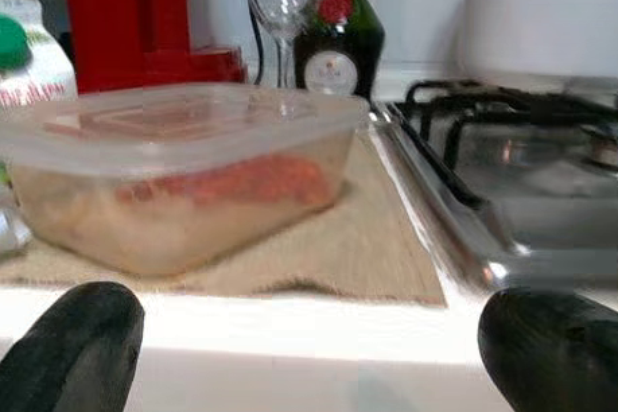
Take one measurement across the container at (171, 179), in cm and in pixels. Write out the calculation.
Actual span: about 16.5 cm
Edges: (18, 195), (345, 163)
Apparent span = sqrt((345 - 18)^2 + (195 - 163)^2) = 329 px
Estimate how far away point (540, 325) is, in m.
0.084
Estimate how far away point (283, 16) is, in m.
0.557
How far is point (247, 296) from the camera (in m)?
0.213
